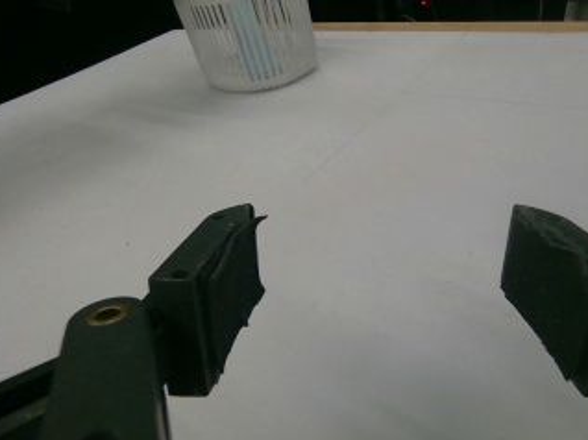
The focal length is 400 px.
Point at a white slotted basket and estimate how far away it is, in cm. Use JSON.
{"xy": [250, 34], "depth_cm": 34.8}
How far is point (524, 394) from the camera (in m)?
0.14
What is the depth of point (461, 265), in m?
0.18
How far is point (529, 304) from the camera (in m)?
0.09
